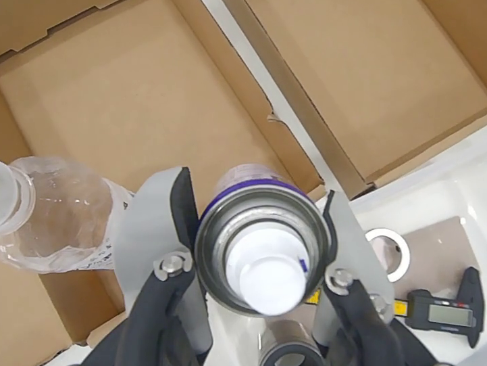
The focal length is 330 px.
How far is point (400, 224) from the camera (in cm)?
31.5
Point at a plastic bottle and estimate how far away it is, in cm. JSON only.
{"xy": [46, 214], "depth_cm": 15.3}
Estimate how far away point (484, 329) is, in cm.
30.3
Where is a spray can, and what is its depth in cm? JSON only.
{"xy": [262, 244], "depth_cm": 9.5}
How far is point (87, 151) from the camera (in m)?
0.306
